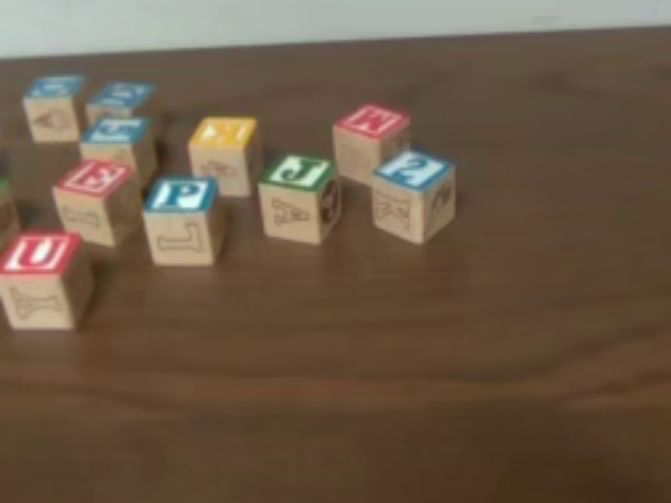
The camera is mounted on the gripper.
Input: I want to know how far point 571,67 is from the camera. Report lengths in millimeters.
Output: 551 millimeters
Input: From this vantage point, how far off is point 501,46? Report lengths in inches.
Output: 23 inches
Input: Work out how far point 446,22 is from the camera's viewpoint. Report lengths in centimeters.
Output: 60 centimeters
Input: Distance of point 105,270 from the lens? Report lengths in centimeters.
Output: 41 centimeters
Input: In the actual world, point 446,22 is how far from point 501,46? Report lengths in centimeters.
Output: 5 centimeters
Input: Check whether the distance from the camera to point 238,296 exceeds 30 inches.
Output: No
